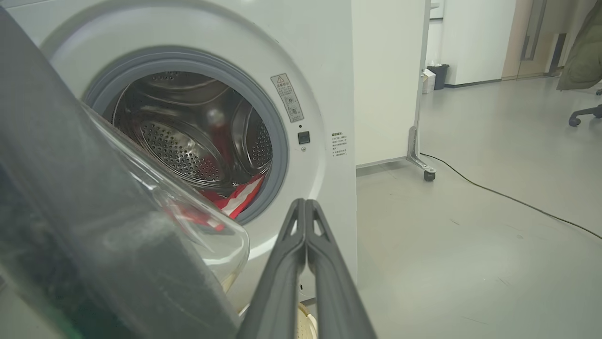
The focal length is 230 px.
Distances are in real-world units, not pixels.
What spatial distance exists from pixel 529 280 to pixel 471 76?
2560 millimetres

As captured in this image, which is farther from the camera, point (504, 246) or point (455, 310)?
point (504, 246)

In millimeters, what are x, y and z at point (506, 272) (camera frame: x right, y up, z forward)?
(529, -281, 566)

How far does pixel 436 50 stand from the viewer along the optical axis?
7.942 feet

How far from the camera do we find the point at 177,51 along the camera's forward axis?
269 millimetres

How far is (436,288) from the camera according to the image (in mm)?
554

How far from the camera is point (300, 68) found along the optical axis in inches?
12.12

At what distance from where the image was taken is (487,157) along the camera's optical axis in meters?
1.091

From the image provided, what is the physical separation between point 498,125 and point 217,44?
1.762 meters

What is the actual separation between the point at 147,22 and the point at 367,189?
34.85 inches

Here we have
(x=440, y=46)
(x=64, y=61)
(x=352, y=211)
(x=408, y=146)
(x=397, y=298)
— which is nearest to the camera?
(x=64, y=61)

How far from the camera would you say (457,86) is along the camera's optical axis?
2.422m

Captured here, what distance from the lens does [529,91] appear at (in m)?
2.034

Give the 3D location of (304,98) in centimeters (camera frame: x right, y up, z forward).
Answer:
(0.4, 9.4, 33.2)

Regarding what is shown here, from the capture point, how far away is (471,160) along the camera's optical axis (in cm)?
108.3

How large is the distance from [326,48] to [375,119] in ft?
2.434

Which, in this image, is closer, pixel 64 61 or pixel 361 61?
pixel 64 61

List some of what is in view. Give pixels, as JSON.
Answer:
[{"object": "steel drum", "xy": [188, 141]}]
